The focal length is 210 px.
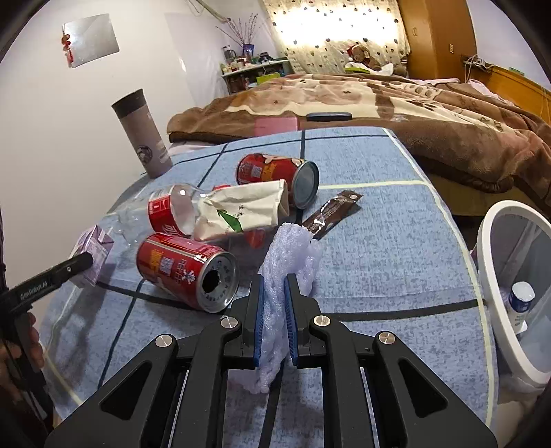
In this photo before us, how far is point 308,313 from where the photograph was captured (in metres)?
0.083

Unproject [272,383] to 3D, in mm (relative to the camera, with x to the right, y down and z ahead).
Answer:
(2, 99, 110)

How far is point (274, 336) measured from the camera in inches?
4.10

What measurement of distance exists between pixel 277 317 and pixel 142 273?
127 millimetres

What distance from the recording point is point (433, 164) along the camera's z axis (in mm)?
406

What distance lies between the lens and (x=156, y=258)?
0.150 m

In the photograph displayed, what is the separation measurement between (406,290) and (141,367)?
0.164 metres

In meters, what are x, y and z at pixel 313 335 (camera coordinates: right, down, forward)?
(0.017, 0.041, 0.073)

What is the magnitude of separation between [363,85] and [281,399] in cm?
123.1

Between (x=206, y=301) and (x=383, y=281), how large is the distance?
13.1 centimetres

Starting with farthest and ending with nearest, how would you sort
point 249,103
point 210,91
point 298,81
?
point 210,91
point 298,81
point 249,103

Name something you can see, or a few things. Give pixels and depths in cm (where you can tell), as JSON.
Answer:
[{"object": "red can", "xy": [186, 269], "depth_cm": 13.5}, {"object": "white-rimmed bin", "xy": [488, 241]}, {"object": "small bottle", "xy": [519, 299]}, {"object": "clear plastic bottle", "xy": [169, 210]}, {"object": "brown sachet", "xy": [332, 212], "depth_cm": 19.9}, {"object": "crumpled white paper bag", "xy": [240, 210], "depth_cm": 17.1}]

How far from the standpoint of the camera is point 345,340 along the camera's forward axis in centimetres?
6.4

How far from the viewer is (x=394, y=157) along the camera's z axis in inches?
9.87

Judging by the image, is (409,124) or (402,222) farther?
(409,124)

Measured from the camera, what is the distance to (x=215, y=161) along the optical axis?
375mm

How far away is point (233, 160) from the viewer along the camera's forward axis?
0.355m

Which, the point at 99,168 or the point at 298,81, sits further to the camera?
the point at 298,81
